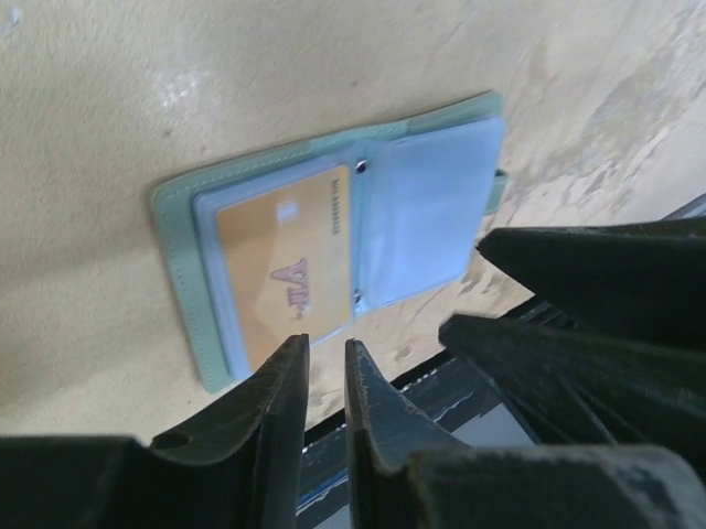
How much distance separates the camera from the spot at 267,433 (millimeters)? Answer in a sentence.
Seen from the camera, the spot at 267,433 lies at a depth of 75 millimeters.
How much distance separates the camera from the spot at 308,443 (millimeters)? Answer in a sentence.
Seen from the camera, the spot at 308,443 lies at a depth of 298 millimeters.
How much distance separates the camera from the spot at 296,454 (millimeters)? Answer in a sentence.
Seen from the camera, the spot at 296,454 lies at a depth of 108 millimeters.
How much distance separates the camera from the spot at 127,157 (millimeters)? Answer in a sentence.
Seen from the camera, the spot at 127,157 lies at a depth of 138 millimeters.
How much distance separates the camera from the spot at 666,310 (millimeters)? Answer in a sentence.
Seen from the camera, the spot at 666,310 lies at a depth of 164 millimeters.
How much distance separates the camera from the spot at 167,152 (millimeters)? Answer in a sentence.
Seen from the camera, the spot at 167,152 lies at a depth of 144 millimeters.
